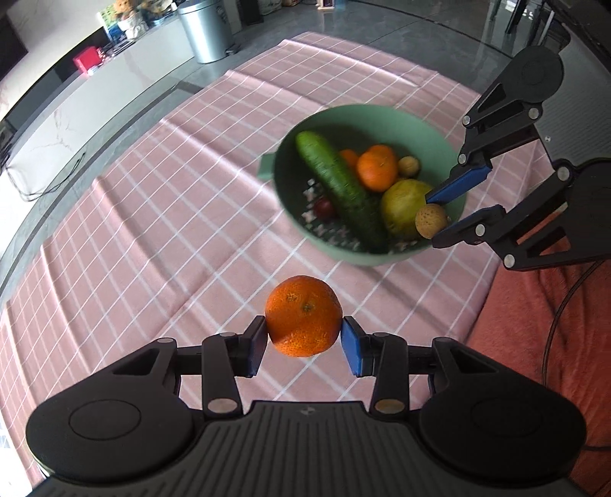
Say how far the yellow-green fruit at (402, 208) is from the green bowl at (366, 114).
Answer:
It's about 12.9 centimeters.
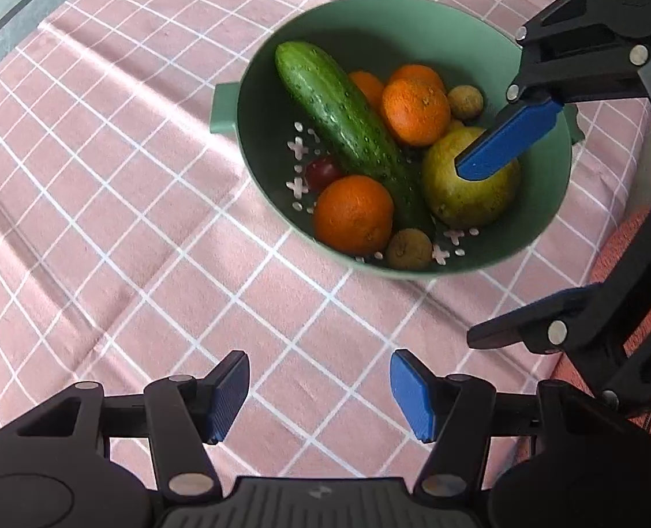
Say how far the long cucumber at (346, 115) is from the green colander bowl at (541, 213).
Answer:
It's about 12.3 centimeters.
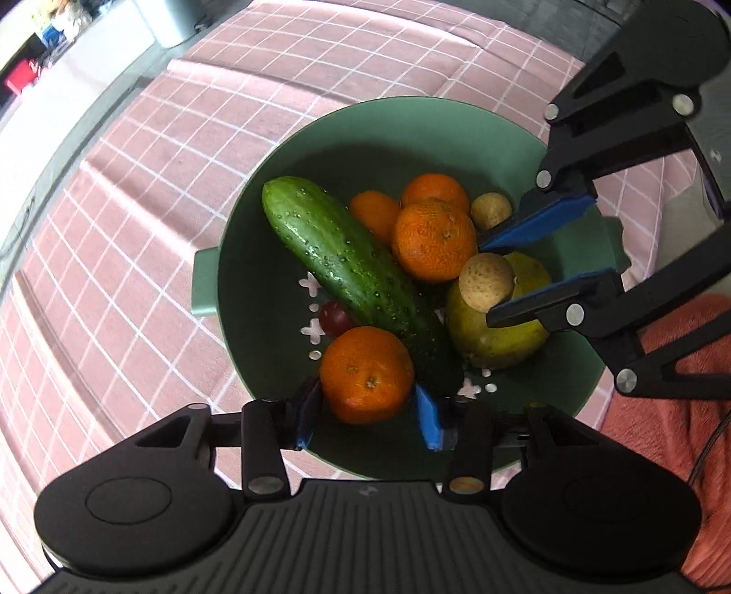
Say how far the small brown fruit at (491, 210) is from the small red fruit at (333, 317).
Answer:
It's about 11.6 centimeters.
